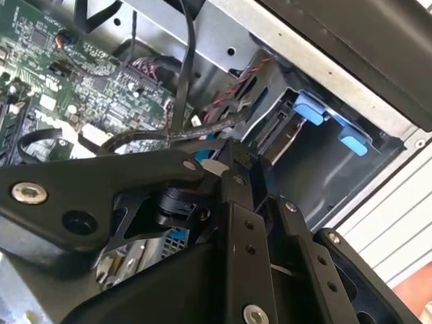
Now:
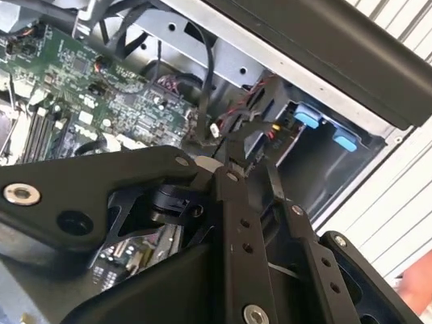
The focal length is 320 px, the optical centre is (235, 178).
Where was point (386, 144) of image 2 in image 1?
[405, 148]
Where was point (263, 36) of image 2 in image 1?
out of view
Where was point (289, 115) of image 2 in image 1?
[286, 107]
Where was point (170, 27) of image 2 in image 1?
out of view
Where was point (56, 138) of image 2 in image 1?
[10, 124]
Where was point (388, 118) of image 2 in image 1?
[411, 115]
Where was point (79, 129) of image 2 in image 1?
[40, 116]
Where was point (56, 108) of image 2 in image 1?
[12, 90]
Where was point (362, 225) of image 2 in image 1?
[355, 235]
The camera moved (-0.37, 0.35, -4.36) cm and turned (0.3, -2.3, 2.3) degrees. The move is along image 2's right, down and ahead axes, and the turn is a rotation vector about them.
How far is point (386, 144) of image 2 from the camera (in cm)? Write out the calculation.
Match in image 1: (405, 148)
Lens distortion: small
Corrected for the turn = (405, 148) rotated by (-0.3, 2.3, -2.3) degrees = (420, 142)
Shift in x = 420 - 386 = 34 px
Pixels from centre = 420 - 235 = 185 px
Depth = (focal length · move right - pixels from centre · move ahead) / shift = (320 · (-0.37) - 185 · (-4.36)) / 34 = (-118.4 - (-806.6)) / 34 = 688.2 / 34 = 20.2 cm
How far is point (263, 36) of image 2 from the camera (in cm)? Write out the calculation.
Match in image 1: out of view, so can't triangulate
Estimated depth ≈ 17.0 cm
